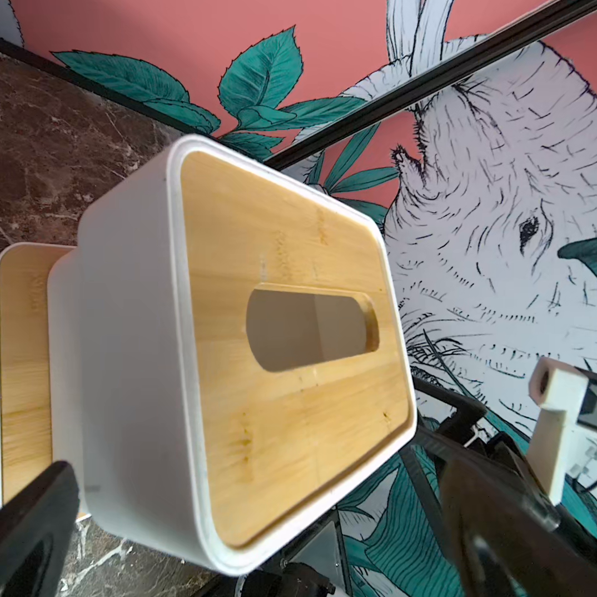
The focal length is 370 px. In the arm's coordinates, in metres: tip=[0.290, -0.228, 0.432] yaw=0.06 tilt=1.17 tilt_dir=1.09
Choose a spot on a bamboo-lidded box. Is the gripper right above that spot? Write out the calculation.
Bamboo-lidded box: pixel (233, 403)
Going straight down, the gripper lands at: (202, 476)
Offset right in the image ≈ 0.008 m
Offset up in the image ≈ 0.019 m
Image right, in the arm's axes = (cos(yaw), sin(yaw)) = (cos(0.06), sin(0.06)) = (0.998, 0.060)
Image up, in the arm's axes = (-sin(yaw), cos(yaw)) = (-0.060, 0.998)
Move = offset right * image right + offset up * image up = 0.008 * (0.998, 0.060) + 0.019 * (-0.060, 0.998) = (0.007, 0.019) m
New position = tip + move = (0.290, -0.228) + (0.007, 0.019) = (0.297, -0.209) m
Distance to move = sqrt(0.007^2 + 0.019^2) = 0.02025 m
Lined up (within 0.02 m)? 0.02025 >= 0.02, so no
